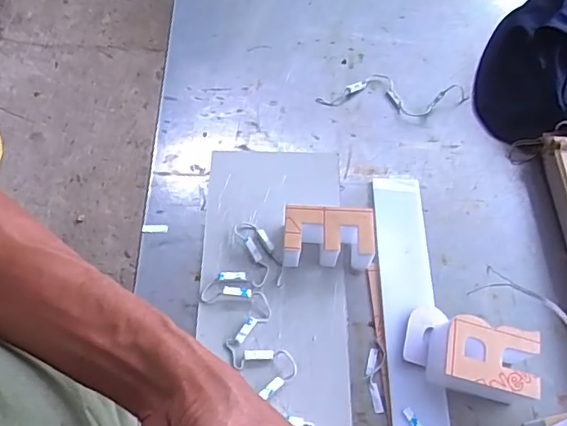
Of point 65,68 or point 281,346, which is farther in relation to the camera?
point 65,68

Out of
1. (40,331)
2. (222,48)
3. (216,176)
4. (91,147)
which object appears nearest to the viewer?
(40,331)

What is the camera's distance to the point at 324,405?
0.46 meters

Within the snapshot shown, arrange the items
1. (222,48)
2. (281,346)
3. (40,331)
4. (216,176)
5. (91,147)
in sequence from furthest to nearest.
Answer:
(91,147) > (222,48) > (216,176) > (281,346) > (40,331)

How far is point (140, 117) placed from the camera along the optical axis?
4.971ft

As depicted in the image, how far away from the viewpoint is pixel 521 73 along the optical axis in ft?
2.00

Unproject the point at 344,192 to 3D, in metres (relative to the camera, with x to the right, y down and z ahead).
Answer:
(0.064, -0.021, 0.565)

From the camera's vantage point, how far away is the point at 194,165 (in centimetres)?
57.1

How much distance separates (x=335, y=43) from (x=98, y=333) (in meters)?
0.49

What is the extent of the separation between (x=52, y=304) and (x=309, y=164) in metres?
0.33

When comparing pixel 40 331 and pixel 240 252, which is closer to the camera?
pixel 40 331

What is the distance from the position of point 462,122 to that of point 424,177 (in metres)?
0.10

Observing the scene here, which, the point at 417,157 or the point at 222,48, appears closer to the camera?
the point at 417,157

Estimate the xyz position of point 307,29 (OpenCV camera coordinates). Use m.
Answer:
(0.030, -0.229, 0.664)

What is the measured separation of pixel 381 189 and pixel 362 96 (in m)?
0.13

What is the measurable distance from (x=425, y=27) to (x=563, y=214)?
29.7 cm

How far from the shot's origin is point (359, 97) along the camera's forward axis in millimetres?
626

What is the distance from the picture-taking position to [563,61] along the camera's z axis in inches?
23.62

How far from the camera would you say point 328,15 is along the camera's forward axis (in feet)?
2.21

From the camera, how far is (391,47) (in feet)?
2.19

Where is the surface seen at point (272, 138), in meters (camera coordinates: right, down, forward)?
(-0.013, -0.082, 0.589)

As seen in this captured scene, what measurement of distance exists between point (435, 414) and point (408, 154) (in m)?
0.28

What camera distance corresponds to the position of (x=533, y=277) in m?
0.53
